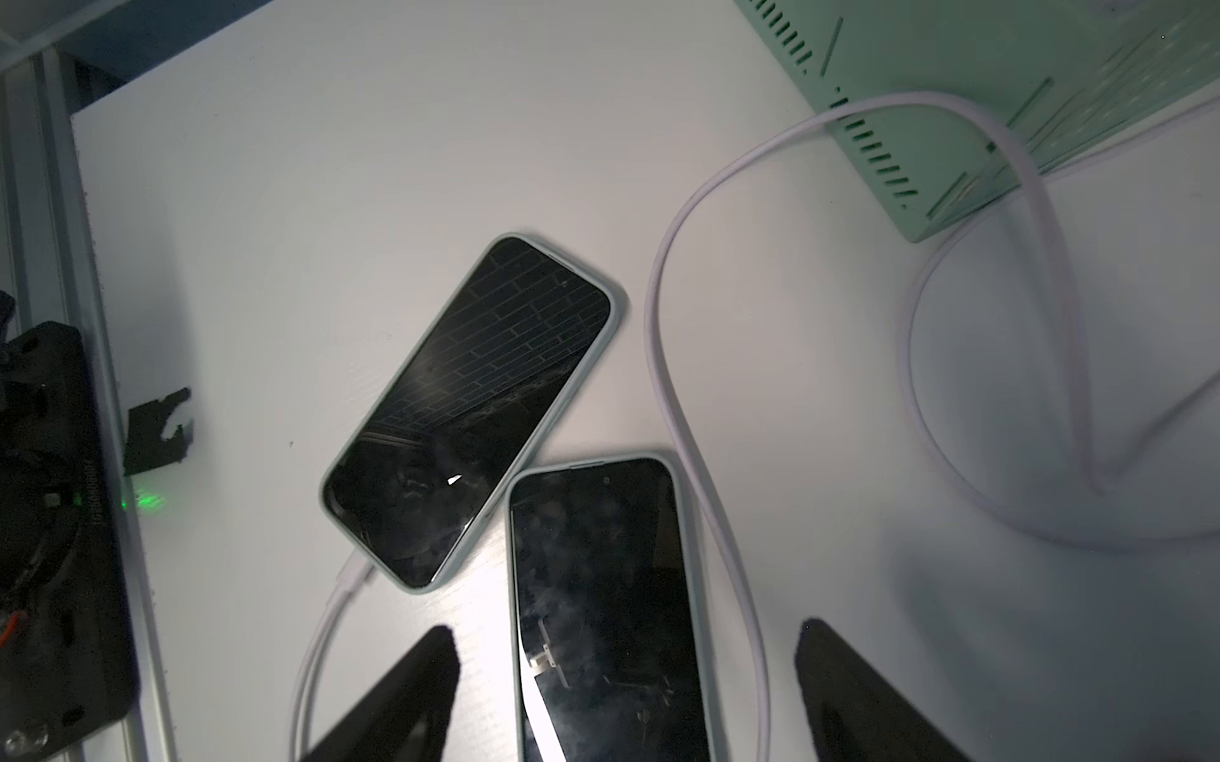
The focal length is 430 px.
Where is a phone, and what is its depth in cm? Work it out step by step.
Location: (472, 403)
Edge pixels: (403, 366), (531, 452)
Apparent size = sqrt((531 - 403)**2 + (452 - 366)**2) = 154 px
Real size ~ 7.3 cm
Distance = focal length * real size / apparent size = 430 * 7.3 / 154 = 20.4 cm
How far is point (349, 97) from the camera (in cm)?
25.4
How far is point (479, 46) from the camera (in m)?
0.250
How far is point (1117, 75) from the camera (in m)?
0.126
